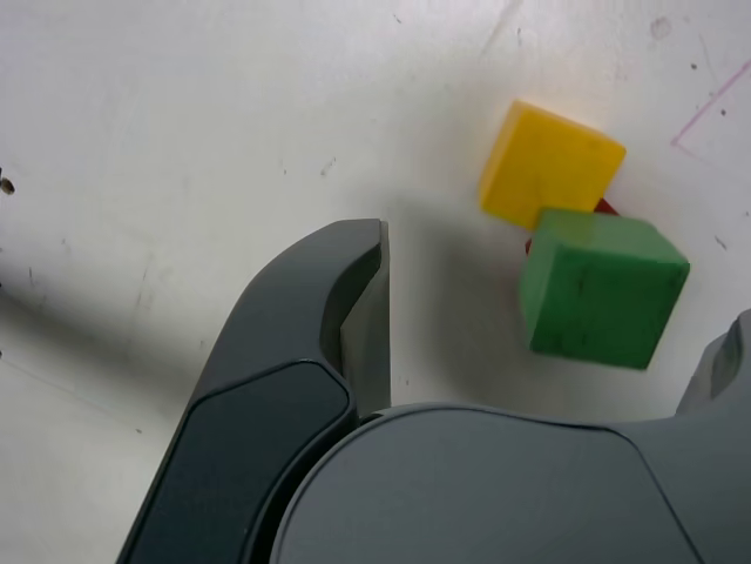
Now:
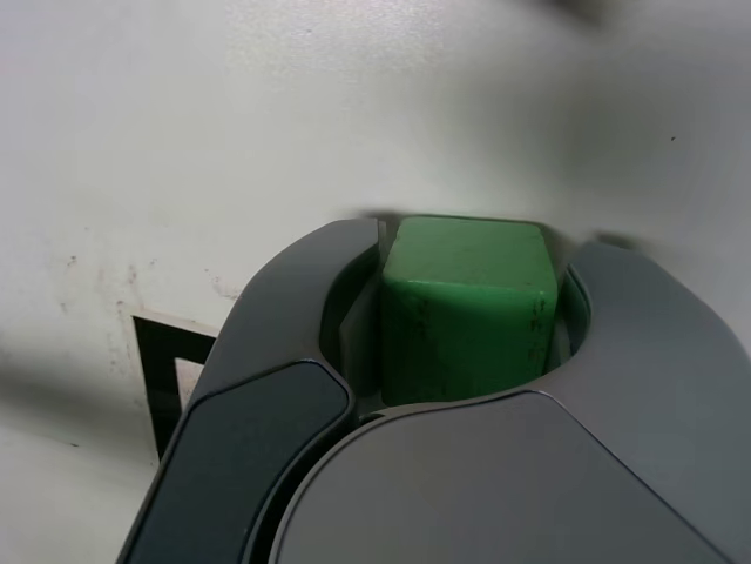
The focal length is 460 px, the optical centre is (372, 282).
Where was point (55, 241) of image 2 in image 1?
[233, 300]
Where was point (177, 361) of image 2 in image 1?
hidden
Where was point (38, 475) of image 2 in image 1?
[85, 440]
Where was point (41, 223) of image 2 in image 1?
[230, 288]
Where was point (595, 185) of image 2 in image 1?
[575, 372]
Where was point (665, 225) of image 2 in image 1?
[600, 399]
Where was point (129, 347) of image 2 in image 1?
hidden
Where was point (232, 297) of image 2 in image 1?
hidden
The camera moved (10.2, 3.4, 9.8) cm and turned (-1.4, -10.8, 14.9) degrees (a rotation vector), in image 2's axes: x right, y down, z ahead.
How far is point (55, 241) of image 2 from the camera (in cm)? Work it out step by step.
Match in image 1: (233, 300)
Lens distortion: small
Corrected for the turn = (233, 300) rotated by (1.4, 10.8, -14.9) degrees = (330, 311)
Parallax in x = 330 - 55 = 275 px
Pixels from centre = 330 - 372 = -42 px
Depth = (focal length × move right - pixels from centre × move ahead) / parallax = (460 × 10.2 - (-42) × 9.8) / 275 = (4692 - (-411.6)) / 275 = 5103.6 / 275 = 18.6 cm
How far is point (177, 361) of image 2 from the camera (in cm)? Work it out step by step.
Match in image 1: hidden, so can't triangulate
Depth ≈ 20.5 cm
